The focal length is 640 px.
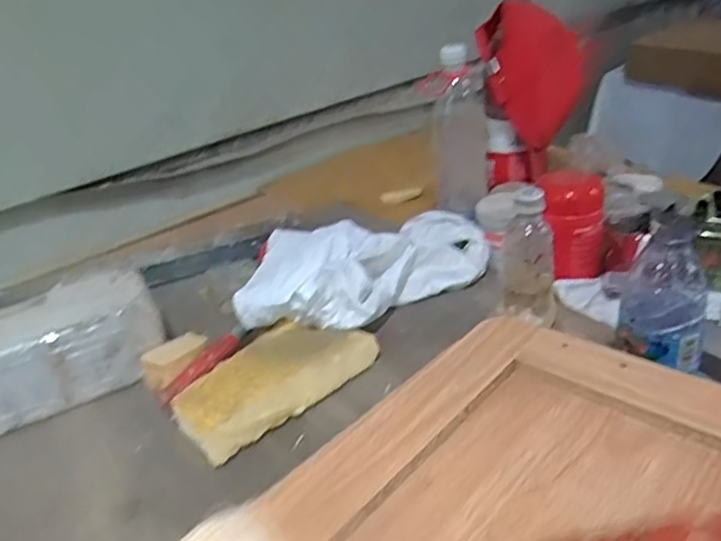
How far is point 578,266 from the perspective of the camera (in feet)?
2.572

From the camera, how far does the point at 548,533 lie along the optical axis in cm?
38.3

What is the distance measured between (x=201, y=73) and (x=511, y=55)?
22.17 inches

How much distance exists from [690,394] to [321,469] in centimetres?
26.0

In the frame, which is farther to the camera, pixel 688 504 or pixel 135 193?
pixel 135 193

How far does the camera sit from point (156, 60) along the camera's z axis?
109.9 cm

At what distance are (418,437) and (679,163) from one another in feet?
4.255

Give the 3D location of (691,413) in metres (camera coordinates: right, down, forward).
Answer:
(0.223, 0.096, 0.433)

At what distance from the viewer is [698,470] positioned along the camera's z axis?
1.328 ft

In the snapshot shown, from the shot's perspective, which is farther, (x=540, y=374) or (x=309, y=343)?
(x=309, y=343)

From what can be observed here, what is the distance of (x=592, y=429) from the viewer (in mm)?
455

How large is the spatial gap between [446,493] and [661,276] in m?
0.284

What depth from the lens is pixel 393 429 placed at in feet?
1.519

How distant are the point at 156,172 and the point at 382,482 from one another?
0.881 metres

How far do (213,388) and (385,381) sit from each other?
7.24 inches

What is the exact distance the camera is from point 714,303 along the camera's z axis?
75.7 centimetres

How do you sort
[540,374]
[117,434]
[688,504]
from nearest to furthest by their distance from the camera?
1. [688,504]
2. [540,374]
3. [117,434]

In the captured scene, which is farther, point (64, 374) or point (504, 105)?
point (504, 105)

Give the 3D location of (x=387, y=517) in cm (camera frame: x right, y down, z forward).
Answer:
(1.7, 15.2, 39.7)

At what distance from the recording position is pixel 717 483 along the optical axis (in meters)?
0.393

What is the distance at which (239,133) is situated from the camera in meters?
1.189

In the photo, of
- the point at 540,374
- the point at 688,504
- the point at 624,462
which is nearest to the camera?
the point at 688,504

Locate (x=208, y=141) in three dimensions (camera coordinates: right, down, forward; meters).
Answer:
(-0.279, -0.237, 1.179)
